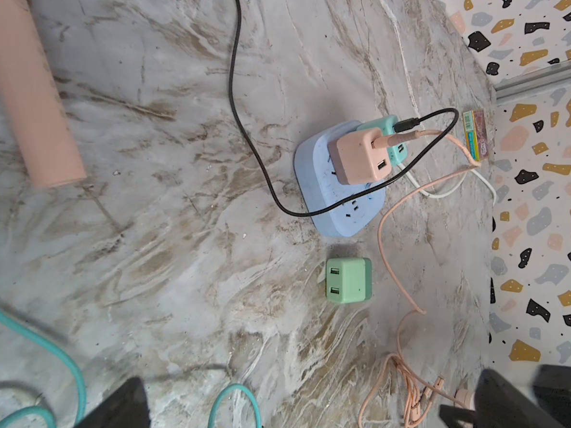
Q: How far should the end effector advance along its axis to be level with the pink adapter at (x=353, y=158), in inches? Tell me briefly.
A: 8 in.
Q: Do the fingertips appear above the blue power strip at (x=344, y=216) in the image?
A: No.
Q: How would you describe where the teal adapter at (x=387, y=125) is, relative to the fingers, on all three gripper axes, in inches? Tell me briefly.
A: Estimate: 3 in right, 1 in up and 9 in forward.
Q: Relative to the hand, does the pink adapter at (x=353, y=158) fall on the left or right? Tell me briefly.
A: That's right.
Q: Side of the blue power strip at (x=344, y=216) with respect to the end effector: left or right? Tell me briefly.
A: Looks like right.
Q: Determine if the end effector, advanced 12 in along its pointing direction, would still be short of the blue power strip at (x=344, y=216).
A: no
